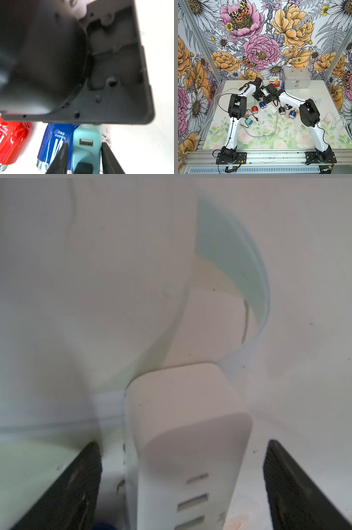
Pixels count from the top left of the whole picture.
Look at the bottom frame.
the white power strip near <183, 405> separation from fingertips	0.03 meters
